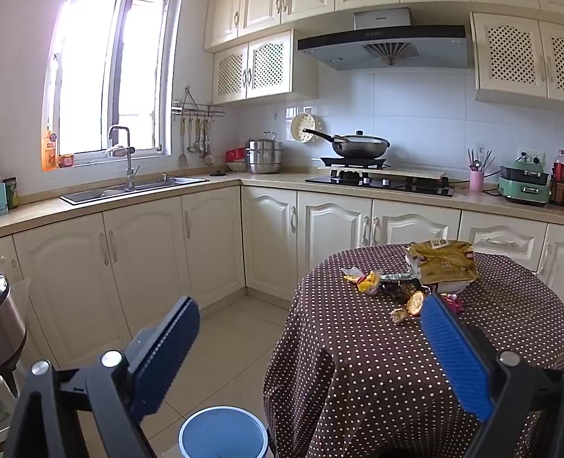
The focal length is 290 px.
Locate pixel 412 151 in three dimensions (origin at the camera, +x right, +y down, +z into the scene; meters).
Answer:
(0.795, -0.471, 1.594)

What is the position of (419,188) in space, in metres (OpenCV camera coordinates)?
(0.696, -0.206, 1.342)

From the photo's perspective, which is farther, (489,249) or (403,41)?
(403,41)

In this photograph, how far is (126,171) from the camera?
1562 millimetres

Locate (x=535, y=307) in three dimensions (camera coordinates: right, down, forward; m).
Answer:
(0.481, 0.162, 0.380)

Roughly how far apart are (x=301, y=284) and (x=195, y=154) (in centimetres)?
173.8

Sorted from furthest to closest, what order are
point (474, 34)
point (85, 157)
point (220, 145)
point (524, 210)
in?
point (220, 145) > point (85, 157) > point (474, 34) > point (524, 210)

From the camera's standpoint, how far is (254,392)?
1.088 meters

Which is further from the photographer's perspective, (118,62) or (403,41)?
(118,62)

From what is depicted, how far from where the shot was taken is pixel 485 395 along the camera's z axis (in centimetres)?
6.0

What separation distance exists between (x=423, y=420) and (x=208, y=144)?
2181mm

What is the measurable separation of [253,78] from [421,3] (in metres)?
1.214

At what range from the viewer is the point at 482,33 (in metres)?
0.918

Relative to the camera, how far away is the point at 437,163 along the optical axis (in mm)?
1519

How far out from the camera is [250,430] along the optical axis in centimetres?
71.7

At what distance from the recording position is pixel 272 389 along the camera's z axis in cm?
56.1

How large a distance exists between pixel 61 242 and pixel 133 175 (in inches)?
28.69

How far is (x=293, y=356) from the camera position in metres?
0.514

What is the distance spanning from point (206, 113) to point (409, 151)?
149.7cm

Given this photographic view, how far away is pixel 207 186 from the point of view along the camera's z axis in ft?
4.927

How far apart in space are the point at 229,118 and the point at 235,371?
186.7cm

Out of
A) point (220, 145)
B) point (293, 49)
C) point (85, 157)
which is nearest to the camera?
point (85, 157)

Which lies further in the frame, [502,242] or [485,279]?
[502,242]
